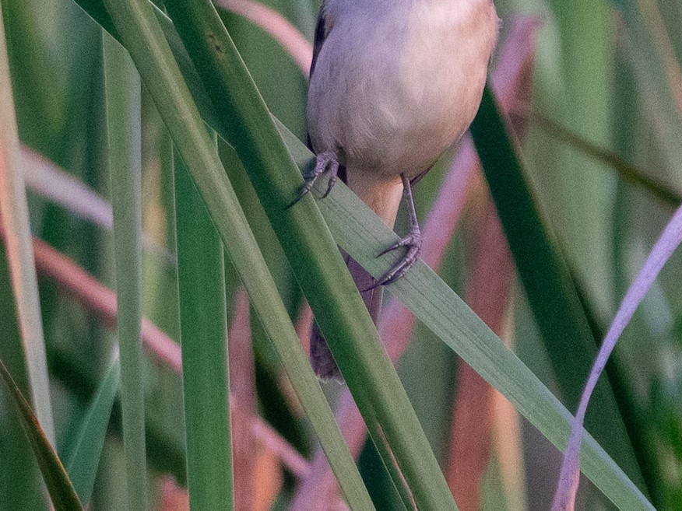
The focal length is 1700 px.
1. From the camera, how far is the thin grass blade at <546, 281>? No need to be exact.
About 53 cm.
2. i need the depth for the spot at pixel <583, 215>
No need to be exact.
About 69 cm.
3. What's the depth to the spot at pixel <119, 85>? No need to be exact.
Somewhere near 49 cm.
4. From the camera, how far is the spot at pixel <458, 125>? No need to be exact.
66 cm, roughly.
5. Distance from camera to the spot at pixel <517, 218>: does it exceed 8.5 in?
Yes
